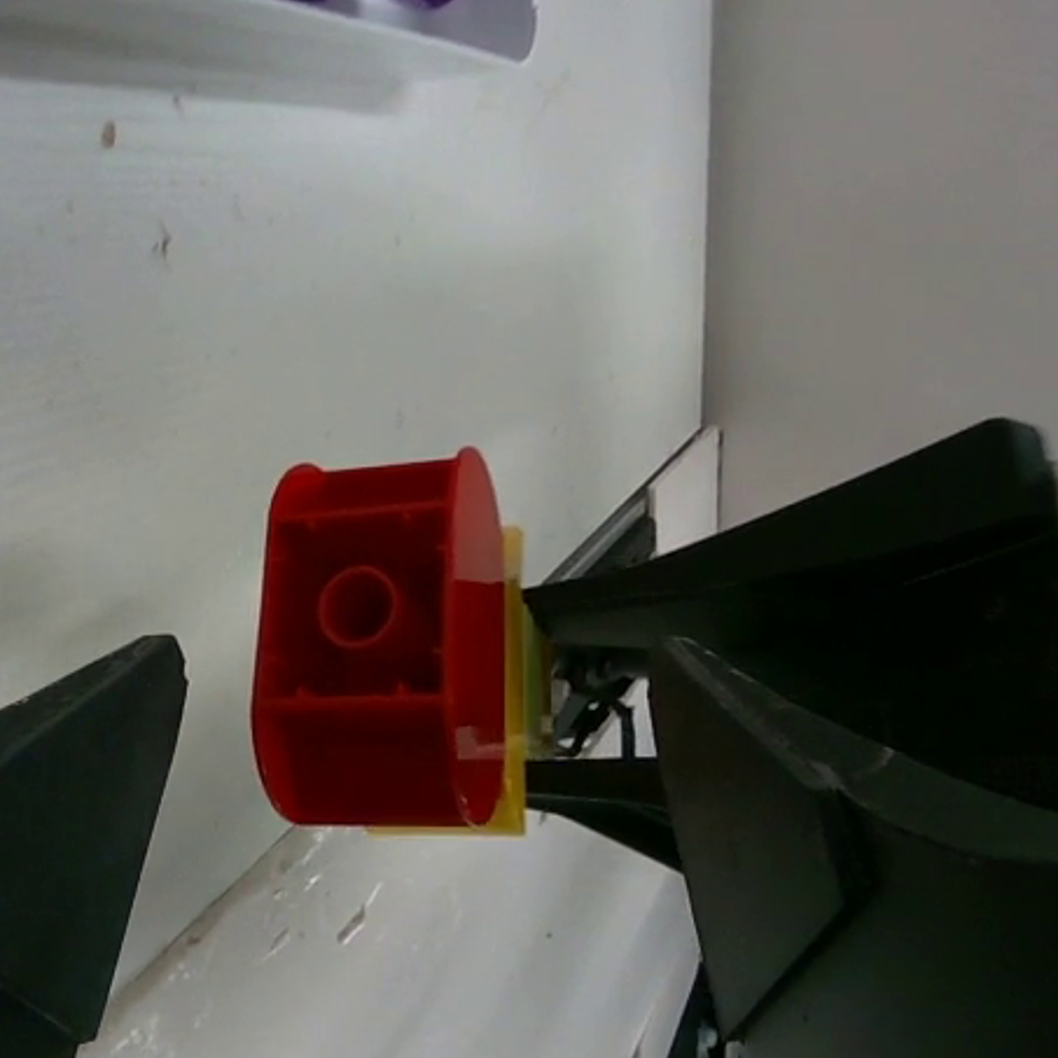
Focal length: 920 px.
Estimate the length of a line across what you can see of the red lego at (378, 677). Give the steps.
Actual size: about 5.7 cm
Edge pixels: (378, 468), (378, 825)
Size in the image = 825 - 468 = 357 px
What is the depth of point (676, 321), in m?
0.638
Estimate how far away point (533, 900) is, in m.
0.508
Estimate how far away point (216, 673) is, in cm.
25.6
